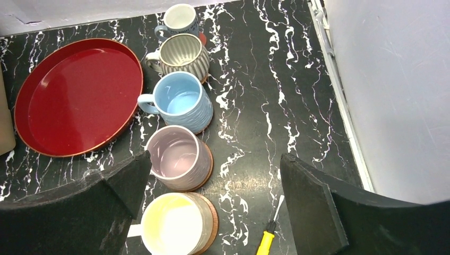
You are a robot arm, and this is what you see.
Q: How far must I push the gripper forward so the fingertips line up with the yellow-handled screwdriver? Report lengths in centimetres.
A: About 2.2 cm.
Q: How far must I push the gripper forward so the fingertips line up with the white cup located at (179, 18)? Report lengths in centimetres.
A: About 40.4 cm.
Q: How far must I push the gripper forward so the fingertips line up with the lilac cup located at (174, 155)? Report lengths in centimetres.
A: About 16.4 cm.
